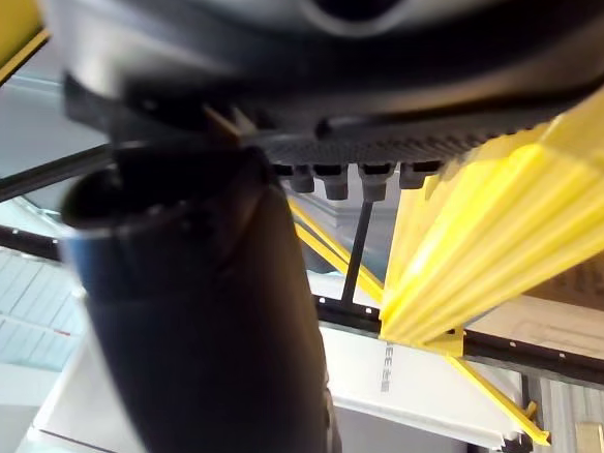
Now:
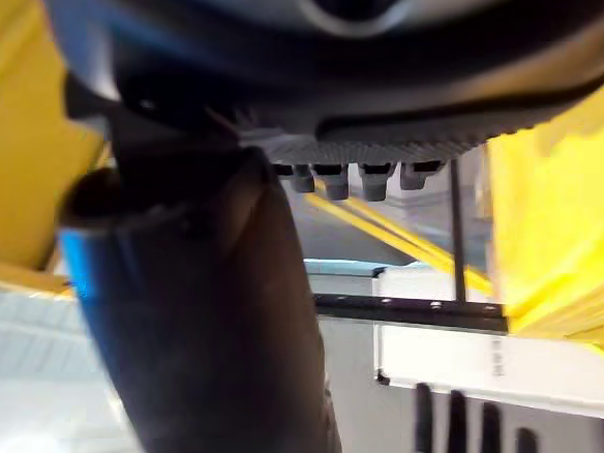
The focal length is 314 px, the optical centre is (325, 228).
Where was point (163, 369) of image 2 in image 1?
on the gripper
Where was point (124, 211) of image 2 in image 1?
on the gripper
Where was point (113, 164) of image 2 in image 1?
on the gripper
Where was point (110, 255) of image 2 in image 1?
on the gripper
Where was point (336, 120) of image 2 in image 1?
on the gripper
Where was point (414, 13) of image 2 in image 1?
on the gripper
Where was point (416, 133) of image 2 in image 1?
on the gripper
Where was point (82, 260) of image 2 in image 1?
on the gripper
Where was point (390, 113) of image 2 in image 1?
on the gripper
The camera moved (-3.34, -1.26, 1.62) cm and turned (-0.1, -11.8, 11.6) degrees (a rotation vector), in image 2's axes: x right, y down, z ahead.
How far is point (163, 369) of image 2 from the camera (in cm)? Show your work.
In image 1: it moves with the camera, so can't triangulate
Estimated depth ≈ 5.2 cm
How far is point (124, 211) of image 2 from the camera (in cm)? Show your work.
In image 1: it moves with the camera, so can't triangulate
Estimated depth ≈ 4.8 cm
